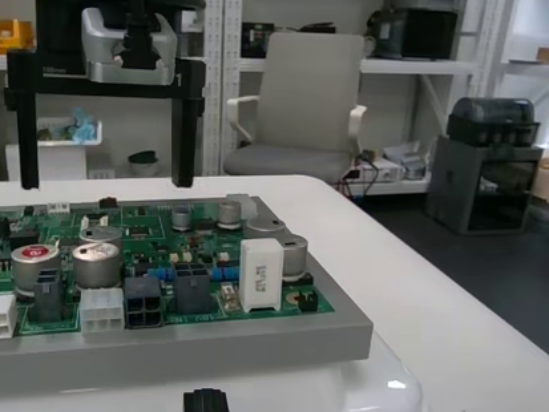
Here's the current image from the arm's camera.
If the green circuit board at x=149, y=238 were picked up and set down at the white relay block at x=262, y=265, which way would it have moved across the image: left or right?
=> right
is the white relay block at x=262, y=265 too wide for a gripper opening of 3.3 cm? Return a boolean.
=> false
